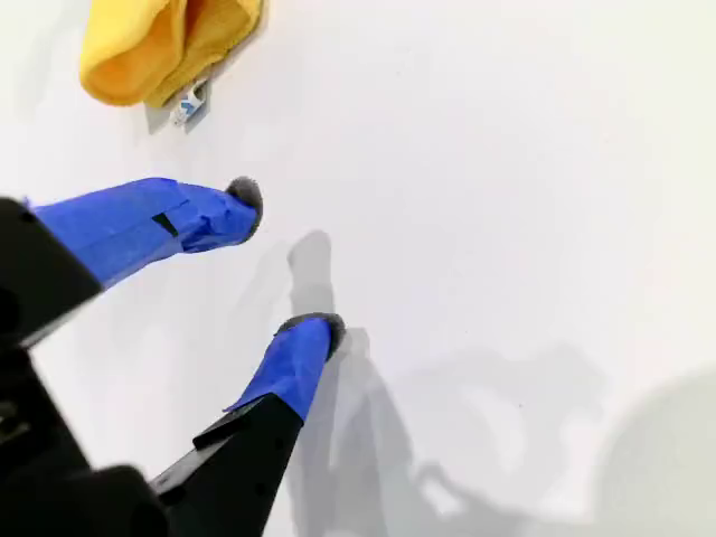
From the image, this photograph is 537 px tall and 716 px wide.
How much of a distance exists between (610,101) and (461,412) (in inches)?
3.34

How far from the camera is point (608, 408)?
11.4 cm

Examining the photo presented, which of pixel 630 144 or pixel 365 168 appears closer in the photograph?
pixel 630 144

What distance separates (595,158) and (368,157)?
0.067m

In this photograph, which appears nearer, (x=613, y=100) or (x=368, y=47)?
(x=613, y=100)

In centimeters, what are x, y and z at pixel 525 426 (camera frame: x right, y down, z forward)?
(4.0, 3.9, 12.5)

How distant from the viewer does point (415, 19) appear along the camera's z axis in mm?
152

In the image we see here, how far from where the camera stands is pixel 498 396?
12.9 centimetres

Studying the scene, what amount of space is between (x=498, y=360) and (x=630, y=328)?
32 millimetres

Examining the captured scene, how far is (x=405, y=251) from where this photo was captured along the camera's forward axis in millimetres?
147

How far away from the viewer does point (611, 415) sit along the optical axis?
114mm

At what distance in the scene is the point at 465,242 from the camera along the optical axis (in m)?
0.137

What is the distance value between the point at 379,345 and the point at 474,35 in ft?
0.300

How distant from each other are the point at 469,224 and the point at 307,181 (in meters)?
0.064

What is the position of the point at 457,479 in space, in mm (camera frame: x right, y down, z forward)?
(25, 56, 134)

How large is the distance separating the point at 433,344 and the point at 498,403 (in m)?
0.023

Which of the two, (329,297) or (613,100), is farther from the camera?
(329,297)

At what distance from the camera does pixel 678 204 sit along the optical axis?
10.9cm

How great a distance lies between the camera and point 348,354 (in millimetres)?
157

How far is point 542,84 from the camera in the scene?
0.128 meters

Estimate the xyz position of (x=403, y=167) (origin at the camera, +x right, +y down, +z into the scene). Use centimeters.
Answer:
(1.2, -3.0, 15.0)
